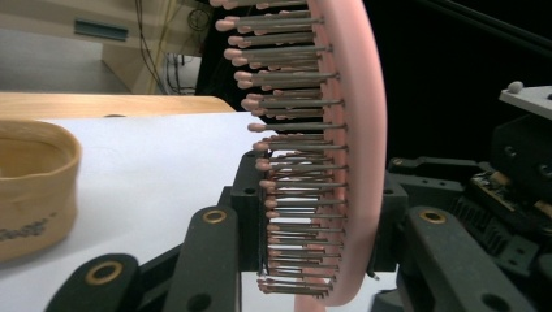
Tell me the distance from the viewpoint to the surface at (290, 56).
0.076 m

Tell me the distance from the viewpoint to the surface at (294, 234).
0.088 m

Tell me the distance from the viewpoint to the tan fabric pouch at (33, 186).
0.172 m

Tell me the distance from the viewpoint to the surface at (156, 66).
1.521 m

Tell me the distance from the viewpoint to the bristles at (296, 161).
0.086 m

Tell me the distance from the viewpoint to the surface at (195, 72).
1.975 m

